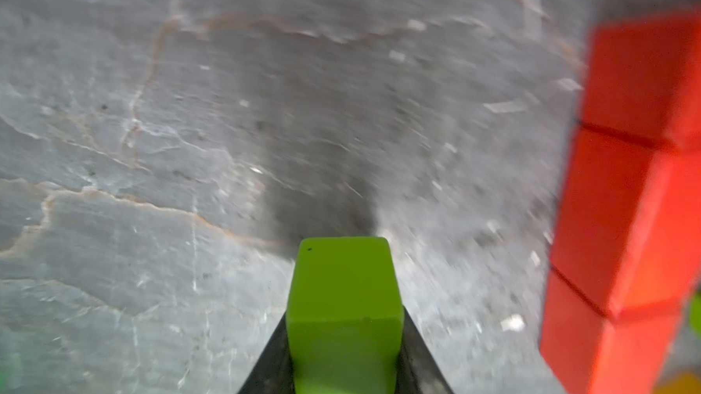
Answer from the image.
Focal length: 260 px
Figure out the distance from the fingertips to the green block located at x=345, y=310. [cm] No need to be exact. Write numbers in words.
three centimetres
